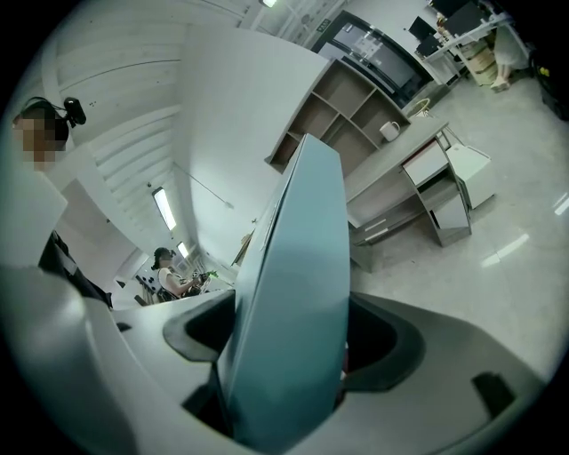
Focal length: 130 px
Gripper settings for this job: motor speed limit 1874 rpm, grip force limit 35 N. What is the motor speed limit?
1874 rpm
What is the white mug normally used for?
It is normally used for holding drinks.
What's the depth to the box located at <292, 275> in inches? Digits only.
3.4
I'm wondering how far the box located at <292, 275> is from the surface at <256, 331>. Give it in inches. Digits only.
1.6
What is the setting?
It is a bright indoor workspace with white walls, desks and a shiny floor.
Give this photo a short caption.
Gripper holding a pale blue object indoors
